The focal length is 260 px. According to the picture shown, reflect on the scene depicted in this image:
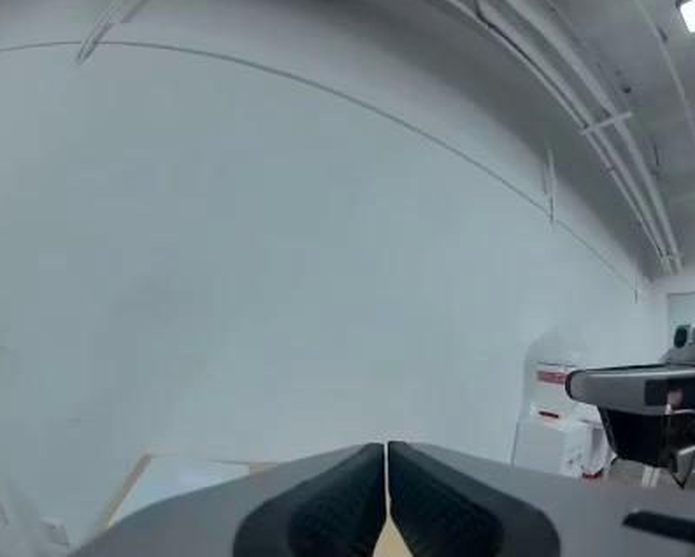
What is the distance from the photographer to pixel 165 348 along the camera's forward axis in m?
0.67

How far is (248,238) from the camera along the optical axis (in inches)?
31.42

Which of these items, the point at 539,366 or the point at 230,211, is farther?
the point at 539,366

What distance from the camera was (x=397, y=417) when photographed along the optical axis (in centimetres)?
87.2

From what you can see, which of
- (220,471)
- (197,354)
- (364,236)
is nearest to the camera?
(220,471)

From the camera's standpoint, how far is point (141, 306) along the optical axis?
661mm

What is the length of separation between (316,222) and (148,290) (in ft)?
1.81

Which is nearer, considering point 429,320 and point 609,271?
point 429,320

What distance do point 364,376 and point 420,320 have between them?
303mm

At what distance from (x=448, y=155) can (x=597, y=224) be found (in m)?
1.92

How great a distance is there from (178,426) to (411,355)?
0.80 m

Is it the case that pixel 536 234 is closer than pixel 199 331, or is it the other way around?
pixel 199 331

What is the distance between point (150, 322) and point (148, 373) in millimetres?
143

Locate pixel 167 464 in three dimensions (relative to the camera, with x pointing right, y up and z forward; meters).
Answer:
(-0.435, -0.420, 0.479)

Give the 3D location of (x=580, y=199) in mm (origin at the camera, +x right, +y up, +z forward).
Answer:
(1929, 721, 1724)

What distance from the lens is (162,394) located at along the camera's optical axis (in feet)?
2.10

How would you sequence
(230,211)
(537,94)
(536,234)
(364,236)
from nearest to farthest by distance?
(230,211) → (364,236) → (536,234) → (537,94)

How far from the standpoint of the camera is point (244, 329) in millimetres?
753

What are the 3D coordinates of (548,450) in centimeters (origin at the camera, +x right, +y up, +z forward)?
(94.2, -81.0, 88.9)

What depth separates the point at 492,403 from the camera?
41.26 inches

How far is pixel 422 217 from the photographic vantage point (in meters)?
1.05

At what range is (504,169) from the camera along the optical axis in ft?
4.36

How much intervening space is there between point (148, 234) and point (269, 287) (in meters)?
0.40
